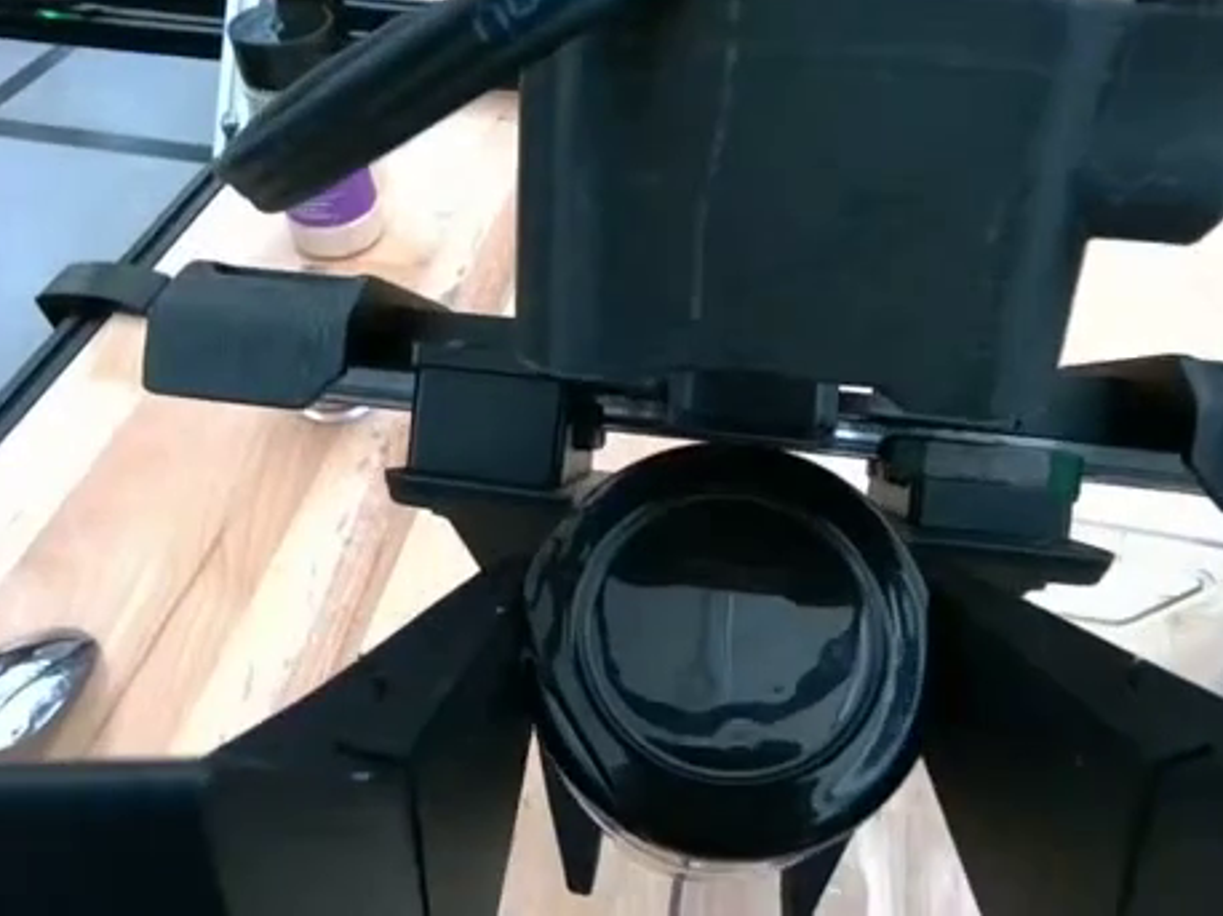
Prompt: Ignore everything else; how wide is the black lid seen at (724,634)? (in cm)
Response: The real width of the black lid seen at (724,634) is roughly 4.0 cm.

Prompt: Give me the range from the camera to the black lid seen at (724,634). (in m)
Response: From the lens, the black lid seen at (724,634) is about 0.087 m away.

